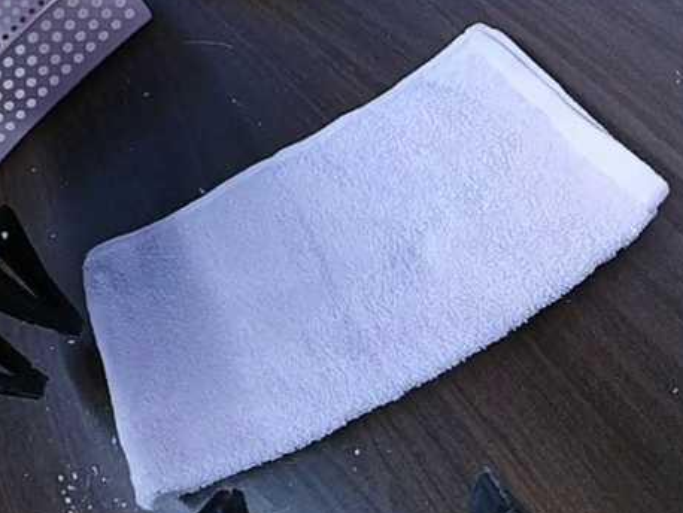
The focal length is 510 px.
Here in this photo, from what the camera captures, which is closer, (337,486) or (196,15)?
(337,486)

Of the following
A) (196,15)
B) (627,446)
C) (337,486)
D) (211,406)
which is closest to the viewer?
(627,446)

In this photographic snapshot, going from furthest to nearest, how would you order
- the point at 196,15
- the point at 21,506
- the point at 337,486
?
the point at 196,15 > the point at 21,506 > the point at 337,486

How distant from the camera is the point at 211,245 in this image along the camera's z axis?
0.28 meters

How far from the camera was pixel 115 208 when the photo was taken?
0.33 metres

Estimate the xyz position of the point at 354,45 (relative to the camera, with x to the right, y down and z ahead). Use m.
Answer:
(0.008, -0.140, 0.316)

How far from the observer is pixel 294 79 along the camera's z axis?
318 millimetres

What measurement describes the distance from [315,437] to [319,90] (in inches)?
8.13

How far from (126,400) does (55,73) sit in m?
0.30

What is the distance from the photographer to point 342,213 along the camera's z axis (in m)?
0.26

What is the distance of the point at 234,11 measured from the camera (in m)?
0.37

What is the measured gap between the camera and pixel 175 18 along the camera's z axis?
39.5 centimetres

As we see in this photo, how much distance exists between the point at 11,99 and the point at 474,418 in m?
0.43

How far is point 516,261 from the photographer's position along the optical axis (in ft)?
0.75

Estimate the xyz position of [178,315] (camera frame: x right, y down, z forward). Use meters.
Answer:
(-0.089, 0.032, 0.266)

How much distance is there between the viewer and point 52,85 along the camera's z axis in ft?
1.26

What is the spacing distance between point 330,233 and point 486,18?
6.95 inches

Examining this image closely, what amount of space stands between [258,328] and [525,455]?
14.2 cm

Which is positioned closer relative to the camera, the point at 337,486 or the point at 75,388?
the point at 337,486

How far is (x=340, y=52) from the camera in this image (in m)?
0.32

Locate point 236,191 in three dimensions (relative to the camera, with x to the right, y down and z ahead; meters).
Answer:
(-0.060, -0.037, 0.286)

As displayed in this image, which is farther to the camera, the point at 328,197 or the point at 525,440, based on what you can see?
the point at 328,197

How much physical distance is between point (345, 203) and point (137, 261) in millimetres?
130
